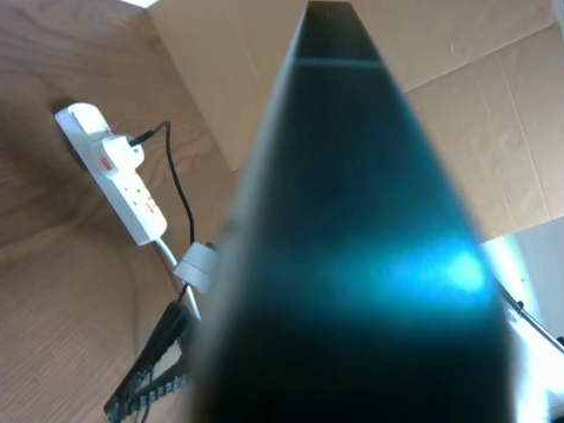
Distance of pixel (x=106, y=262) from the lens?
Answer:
about 19.5in
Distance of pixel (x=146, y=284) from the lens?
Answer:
about 21.5in
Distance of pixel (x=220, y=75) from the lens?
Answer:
about 35.1in
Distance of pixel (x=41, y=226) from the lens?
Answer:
about 17.2in
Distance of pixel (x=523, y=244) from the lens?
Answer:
about 125.9in
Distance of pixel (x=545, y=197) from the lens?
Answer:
about 31.7in
